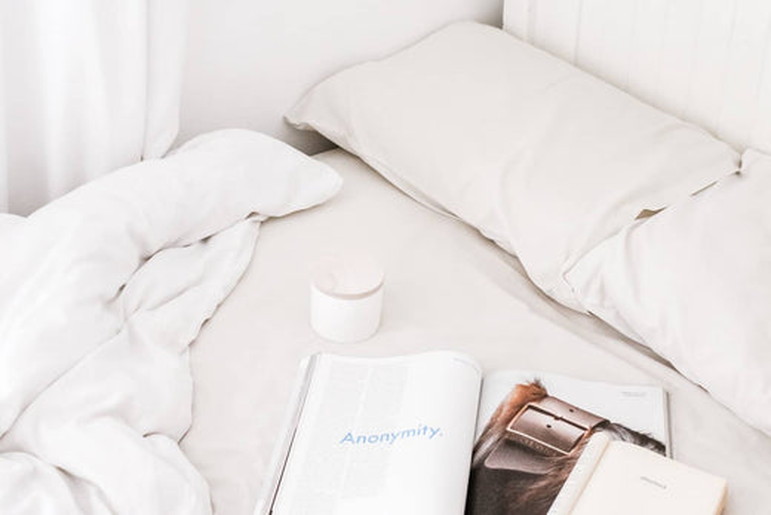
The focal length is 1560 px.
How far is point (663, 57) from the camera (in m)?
2.483
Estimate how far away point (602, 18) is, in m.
2.560
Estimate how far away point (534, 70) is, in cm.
250.8
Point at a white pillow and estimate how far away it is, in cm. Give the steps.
Location: (515, 143)
Edges: (315, 89), (733, 169)
Apparent span = sqrt((733 - 315)^2 + (169 - 89)^2) = 426 px
Physical span ≈ 65.0 cm
Depth = focal length * physical span / apparent span = 1560 * 65.0 / 426 = 238.0 cm
